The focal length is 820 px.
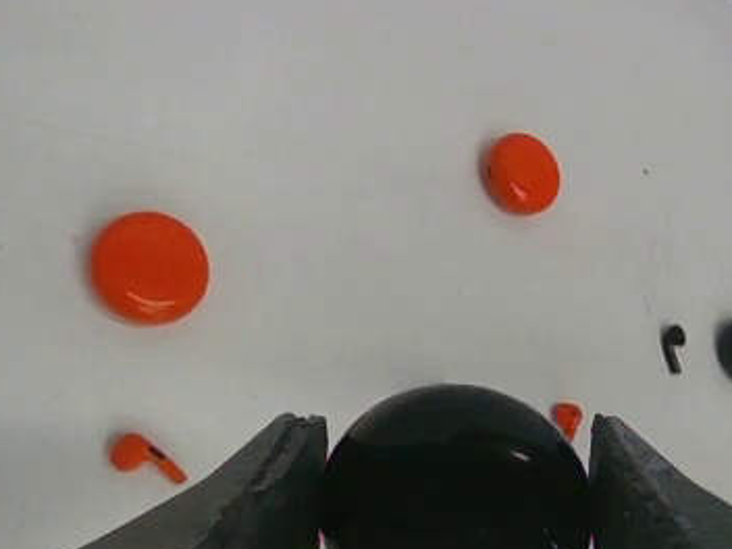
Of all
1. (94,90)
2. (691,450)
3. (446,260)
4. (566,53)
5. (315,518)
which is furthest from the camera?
(566,53)

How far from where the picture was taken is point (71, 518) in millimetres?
328

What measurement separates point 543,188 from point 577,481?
360 mm

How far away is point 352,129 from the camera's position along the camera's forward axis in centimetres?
44.3

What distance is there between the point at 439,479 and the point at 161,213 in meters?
0.276

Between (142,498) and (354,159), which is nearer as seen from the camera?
(142,498)

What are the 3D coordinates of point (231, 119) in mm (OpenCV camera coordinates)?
(-64, -74, 412)

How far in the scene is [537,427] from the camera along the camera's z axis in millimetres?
136

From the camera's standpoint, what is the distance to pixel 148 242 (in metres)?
0.356

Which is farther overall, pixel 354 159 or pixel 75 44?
pixel 354 159

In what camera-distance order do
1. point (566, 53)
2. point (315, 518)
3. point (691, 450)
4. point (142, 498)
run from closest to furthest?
point (315, 518) → point (142, 498) → point (691, 450) → point (566, 53)

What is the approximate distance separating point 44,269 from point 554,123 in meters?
0.317

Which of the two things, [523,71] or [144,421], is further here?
[523,71]

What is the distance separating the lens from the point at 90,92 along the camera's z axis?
0.382 metres

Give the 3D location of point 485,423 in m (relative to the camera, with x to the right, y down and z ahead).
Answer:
(0.020, 0.025, 0.133)

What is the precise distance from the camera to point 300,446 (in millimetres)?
126

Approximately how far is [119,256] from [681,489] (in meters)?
0.289

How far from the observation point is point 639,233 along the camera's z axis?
20.91 inches

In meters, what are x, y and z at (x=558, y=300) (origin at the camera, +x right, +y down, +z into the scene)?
(0.115, 0.016, 0.480)

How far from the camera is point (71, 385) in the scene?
342 mm

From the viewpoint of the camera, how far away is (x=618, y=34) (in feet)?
1.892

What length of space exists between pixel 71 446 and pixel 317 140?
19.2cm

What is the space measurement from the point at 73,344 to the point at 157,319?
34 millimetres
